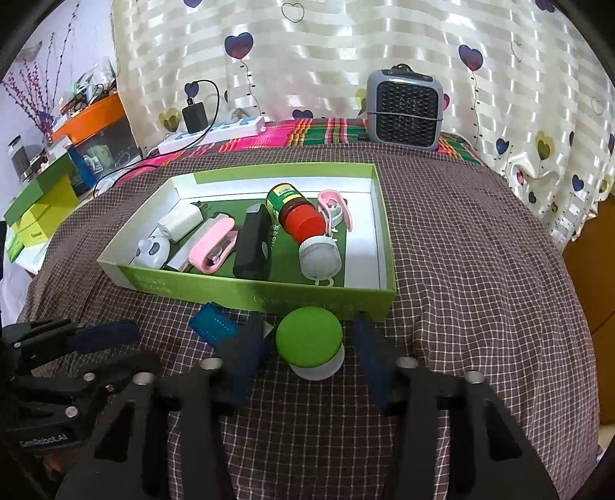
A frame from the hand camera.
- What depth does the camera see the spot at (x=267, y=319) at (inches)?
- Estimated at 5.9 in.
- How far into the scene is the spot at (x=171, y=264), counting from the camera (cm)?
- I'd estimate 17.4 cm.
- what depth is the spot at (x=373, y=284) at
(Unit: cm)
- About 15.9 cm from the camera.
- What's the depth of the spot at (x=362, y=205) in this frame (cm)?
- 22.0 cm or so.
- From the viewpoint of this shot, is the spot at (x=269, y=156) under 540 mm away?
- Yes.
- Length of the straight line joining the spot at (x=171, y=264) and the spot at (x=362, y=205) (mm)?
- Close to 182 mm.
